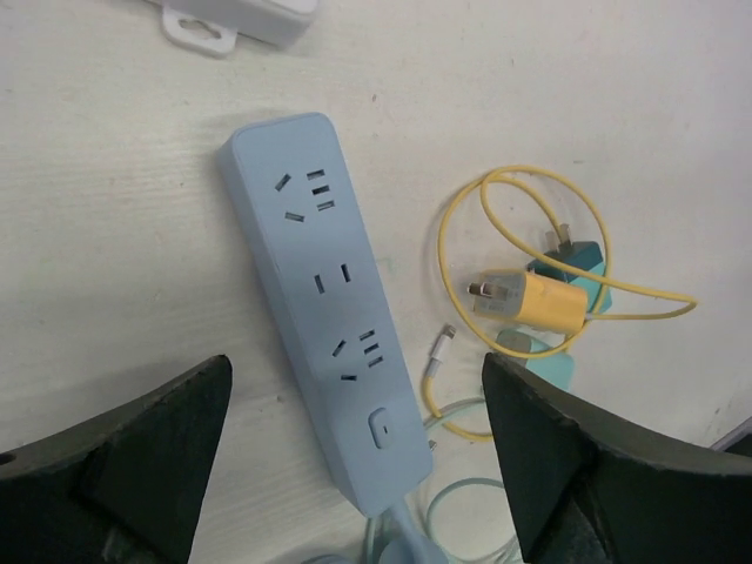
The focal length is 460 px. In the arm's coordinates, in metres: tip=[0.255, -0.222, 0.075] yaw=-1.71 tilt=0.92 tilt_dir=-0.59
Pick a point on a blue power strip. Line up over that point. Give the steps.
Blue power strip: pixel (329, 304)
Where the gripper would land: (310, 342)
Offset right in the picture ≈ 0.008 m
Offset up in the picture ≈ 0.015 m
Picture right, in the arm's axes = (cos(yaw), sin(yaw)) = (cos(-1.71), sin(-1.71)) = (-0.139, -0.990)
Picture up, in the arm's axes = (-sin(yaw), cos(yaw)) = (0.990, -0.139)
Move = offset right · picture right + offset up · picture up = 0.008 · (-0.139, -0.990) + 0.015 · (0.990, -0.139) = (0.014, -0.010) m
Target = tip + move = (0.255, -0.222) + (0.014, -0.010) = (0.269, -0.232) m
Length of the move = √(0.014² + (-0.010)²) = 0.017 m
Lined up before the move (within 0.02 m)? 0.017 < 0.02, so yes
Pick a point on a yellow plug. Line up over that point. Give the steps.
Yellow plug: pixel (535, 300)
Where the gripper would land: (310, 342)
Offset right in the picture ≈ 0.113 m
Offset up in the picture ≈ 0.015 m
Picture right, in the arm's axes = (cos(yaw), sin(yaw)) = (cos(-1.71), sin(-1.71)) = (-0.139, -0.990)
Picture up, in the arm's axes = (-sin(yaw), cos(yaw)) = (0.990, -0.139)
Move = offset right · picture right + offset up · picture up = 0.113 · (-0.139, -0.990) + 0.015 · (0.990, -0.139) = (-0.001, -0.114) m
Target = tip + move = (0.255, -0.222) + (-0.001, -0.114) = (0.254, -0.336) m
Length of the move = √((-0.001)² + (-0.114)²) = 0.114 m
Lined up before the move (within 0.02 m)? 0.114 ≥ 0.02, so no
